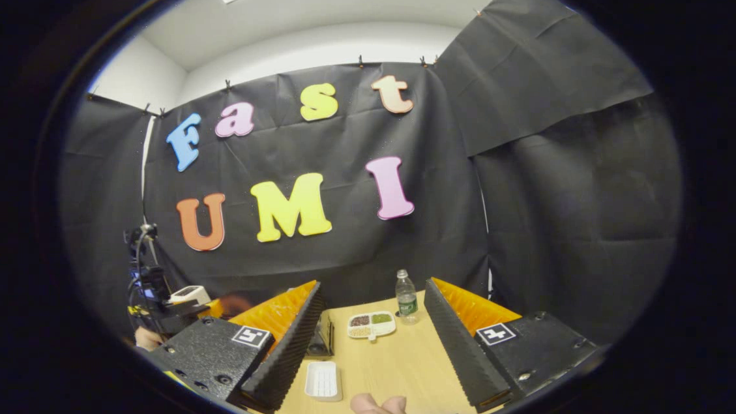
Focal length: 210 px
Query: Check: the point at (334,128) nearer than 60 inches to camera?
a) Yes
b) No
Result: a) Yes
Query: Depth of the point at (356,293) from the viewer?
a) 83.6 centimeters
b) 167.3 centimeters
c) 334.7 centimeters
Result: a) 83.6 centimeters
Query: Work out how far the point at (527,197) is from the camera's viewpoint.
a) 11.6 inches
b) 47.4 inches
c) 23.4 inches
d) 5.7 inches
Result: c) 23.4 inches
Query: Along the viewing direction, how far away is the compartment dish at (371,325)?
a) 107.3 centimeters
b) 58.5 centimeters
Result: b) 58.5 centimeters
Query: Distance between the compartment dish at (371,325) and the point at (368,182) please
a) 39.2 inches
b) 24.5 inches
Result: b) 24.5 inches
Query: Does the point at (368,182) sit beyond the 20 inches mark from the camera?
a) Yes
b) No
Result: a) Yes
